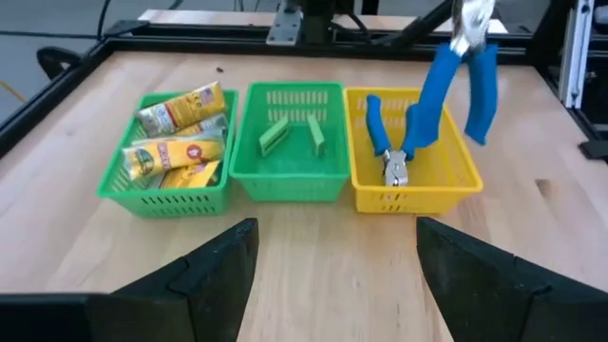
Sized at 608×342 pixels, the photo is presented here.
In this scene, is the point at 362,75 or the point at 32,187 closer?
the point at 32,187

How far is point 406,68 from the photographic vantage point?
0.500 metres

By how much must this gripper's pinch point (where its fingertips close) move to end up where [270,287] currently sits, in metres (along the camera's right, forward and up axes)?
(-0.042, 0.159, -0.080)

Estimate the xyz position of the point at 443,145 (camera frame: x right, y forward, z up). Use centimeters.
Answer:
(14.8, 33.2, 3.1)

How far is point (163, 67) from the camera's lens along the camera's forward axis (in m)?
0.513

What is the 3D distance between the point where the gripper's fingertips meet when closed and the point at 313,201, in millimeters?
214

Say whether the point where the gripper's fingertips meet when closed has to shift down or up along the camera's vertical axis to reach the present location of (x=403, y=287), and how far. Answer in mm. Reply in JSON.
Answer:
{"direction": "down", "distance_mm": 79}

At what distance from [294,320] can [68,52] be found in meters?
0.535

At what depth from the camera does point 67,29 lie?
2.685 m

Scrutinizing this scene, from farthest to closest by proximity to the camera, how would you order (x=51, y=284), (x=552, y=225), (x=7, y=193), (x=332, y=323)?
(x=7, y=193) → (x=552, y=225) → (x=51, y=284) → (x=332, y=323)

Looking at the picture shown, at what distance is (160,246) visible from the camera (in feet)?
0.971

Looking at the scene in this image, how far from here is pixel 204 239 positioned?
0.300m

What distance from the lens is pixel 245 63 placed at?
519mm

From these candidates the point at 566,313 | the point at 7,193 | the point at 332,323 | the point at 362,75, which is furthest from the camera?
the point at 362,75

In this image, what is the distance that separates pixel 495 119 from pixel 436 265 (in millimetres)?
402

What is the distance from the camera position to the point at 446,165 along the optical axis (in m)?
0.323

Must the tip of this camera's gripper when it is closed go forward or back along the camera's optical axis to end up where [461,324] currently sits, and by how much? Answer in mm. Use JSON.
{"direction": "back", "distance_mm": 29}

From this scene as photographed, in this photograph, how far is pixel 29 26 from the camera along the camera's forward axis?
2.742m

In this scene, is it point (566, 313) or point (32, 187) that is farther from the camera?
point (32, 187)

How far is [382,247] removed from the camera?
292 millimetres

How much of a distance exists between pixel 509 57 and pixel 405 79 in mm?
185

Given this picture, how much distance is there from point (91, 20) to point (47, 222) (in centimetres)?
334.3

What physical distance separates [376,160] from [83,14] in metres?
3.687

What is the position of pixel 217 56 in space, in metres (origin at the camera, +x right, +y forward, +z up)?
(-0.157, 0.538, 0.207)

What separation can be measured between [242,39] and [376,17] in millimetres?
276

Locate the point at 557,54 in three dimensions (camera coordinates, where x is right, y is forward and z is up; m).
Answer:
(0.393, 0.477, 0.188)

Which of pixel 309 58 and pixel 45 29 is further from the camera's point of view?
pixel 45 29
